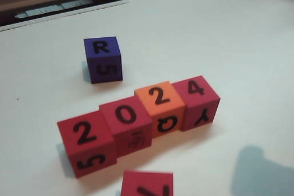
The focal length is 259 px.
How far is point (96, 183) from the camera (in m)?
0.305
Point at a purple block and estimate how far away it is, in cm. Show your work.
Location: (103, 59)
Edge pixels: (101, 38), (106, 81)
Apparent size = √((106 − 101)² + (81 − 38)²) = 43 px
Actual size ≈ 6.8 cm
Distance = focal length × actual size / apparent size = 259 × 6.8 / 43 = 41.0 cm
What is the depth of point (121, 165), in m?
0.323
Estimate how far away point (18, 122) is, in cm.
35.4
